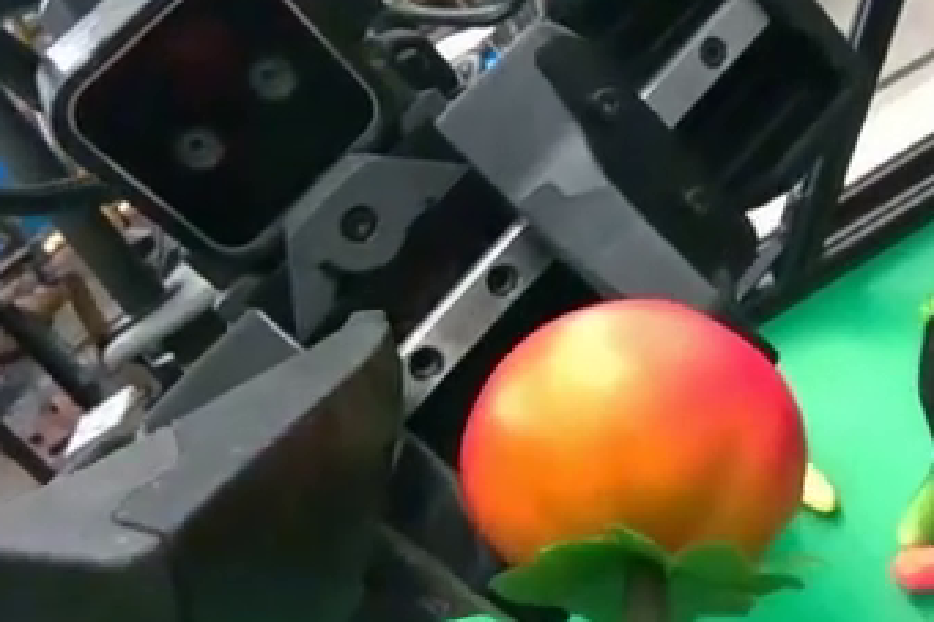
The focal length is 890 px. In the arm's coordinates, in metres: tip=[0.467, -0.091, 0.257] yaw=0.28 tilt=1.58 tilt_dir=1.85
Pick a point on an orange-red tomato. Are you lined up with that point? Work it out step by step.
Orange-red tomato: pixel (636, 423)
Going straight down, the gripper lands at: (667, 352)
Error right in the image ≈ 0.000 m
Error up in the image ≈ -0.027 m
Image right, in the arm's axes = (cos(yaw), sin(yaw)) = (cos(0.28), sin(0.28)) = (0.961, 0.276)
Image up, in the arm's axes = (-sin(yaw), cos(yaw)) = (-0.276, 0.961)
Move = error right × image right + error up × image up = 0.000 × (0.961, 0.276) + (-0.027) × (-0.276, 0.961) = (0.007, -0.026) m
Target = tip + move = (0.467, -0.091) + (0.007, -0.026) = (0.474, -0.117) m
Length of the move = √(0.007² + (-0.026)²) = 0.027 m
Lined up (within 0.02 m)? 0.027 ≥ 0.02, so no
